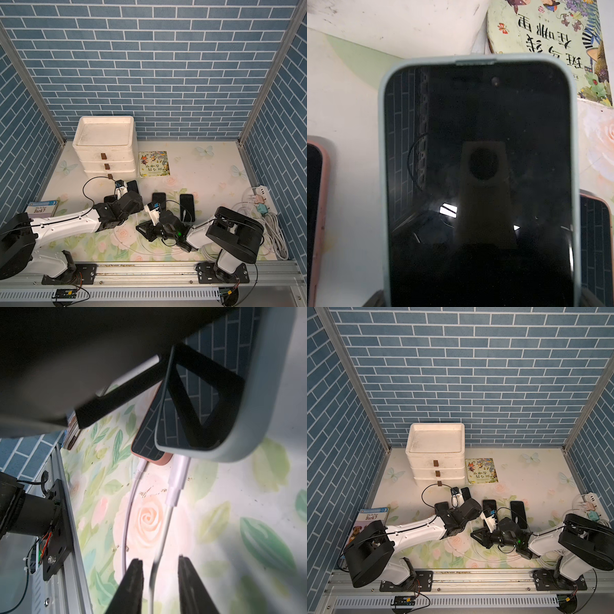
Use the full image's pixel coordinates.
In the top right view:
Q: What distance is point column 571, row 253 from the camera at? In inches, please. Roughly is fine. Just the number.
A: 3
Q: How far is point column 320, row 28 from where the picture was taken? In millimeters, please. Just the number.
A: 200
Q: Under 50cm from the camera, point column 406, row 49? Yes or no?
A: Yes.
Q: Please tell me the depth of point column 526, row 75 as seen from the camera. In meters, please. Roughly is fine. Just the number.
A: 0.08
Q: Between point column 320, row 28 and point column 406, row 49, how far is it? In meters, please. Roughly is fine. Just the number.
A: 0.07
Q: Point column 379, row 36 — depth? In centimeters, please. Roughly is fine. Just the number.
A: 20
